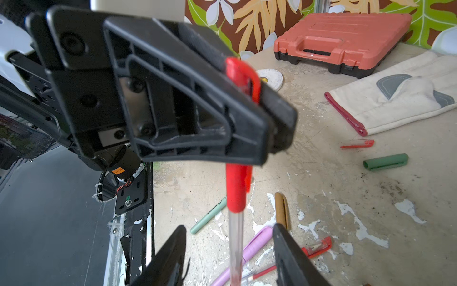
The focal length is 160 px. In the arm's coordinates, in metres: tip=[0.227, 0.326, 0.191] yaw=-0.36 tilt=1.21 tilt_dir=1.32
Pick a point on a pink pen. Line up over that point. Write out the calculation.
Pink pen: at (252, 244)
Spot straight below the gripper: (261, 270)
Gap right in the image ≈ -0.009 m
Gap up in the image ≈ 0.027 m
Image right, in the arm's axes = (cos(yaw), sin(yaw)) = (cos(-0.36), sin(-0.36)) = (0.936, -0.352)
Image up, in the arm's axes = (-sin(yaw), cos(yaw)) = (0.352, 0.936)
Move = gap right · image right + gap up · image up = -0.009 · (0.936, -0.352) + 0.027 · (0.352, 0.936) = (0.001, 0.028) m
Goal = tip + move = (0.227, 0.326) + (0.001, 0.028) = (0.228, 0.354) m
Length of the move = √(0.001² + 0.028²) = 0.028 m
Lined up to begin with (within 0.02 m)? 0.028 ≥ 0.02, so no
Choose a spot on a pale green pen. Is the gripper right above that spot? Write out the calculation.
Pale green pen: at (209, 217)
Spot straight below the gripper: (261, 270)
Gap right in the image ≈ -0.081 m
Gap up in the image ≈ 0.071 m
Image right, in the arm's axes = (cos(yaw), sin(yaw)) = (cos(-0.36), sin(-0.36)) = (0.936, -0.352)
Image up, in the arm's axes = (-sin(yaw), cos(yaw)) = (0.352, 0.936)
Move = gap right · image right + gap up · image up = -0.081 · (0.936, -0.352) + 0.071 · (0.352, 0.936) = (-0.051, 0.095) m
Goal = tip + move = (0.227, 0.326) + (-0.051, 0.095) = (0.176, 0.421) m
Length of the move = √((-0.051)² + 0.095²) = 0.108 m
Lined up (within 0.02 m)? 0.108 ≥ 0.02, so no
